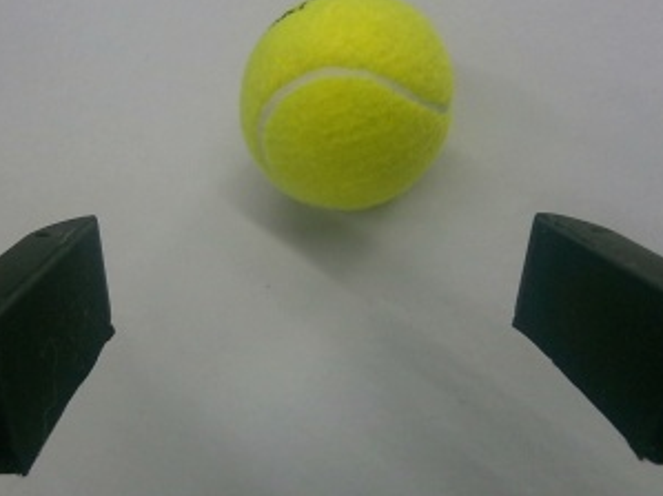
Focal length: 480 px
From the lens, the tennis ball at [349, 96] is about 4.9 inches away.
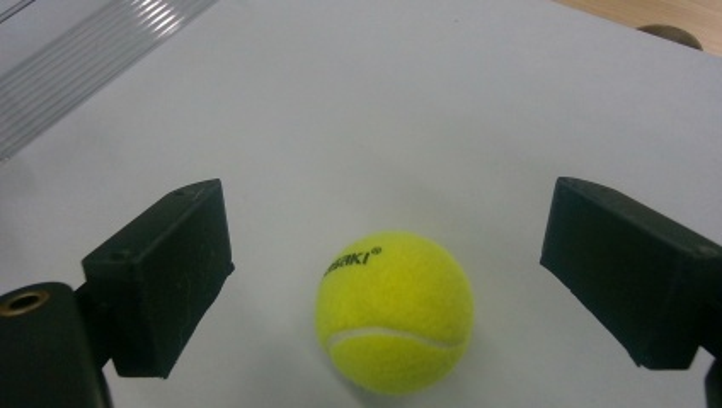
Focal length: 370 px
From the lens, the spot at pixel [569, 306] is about 7.0 inches away.
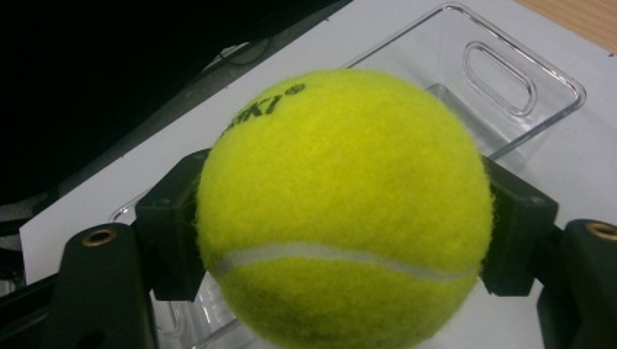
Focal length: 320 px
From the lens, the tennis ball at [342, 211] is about 2.2 inches away.
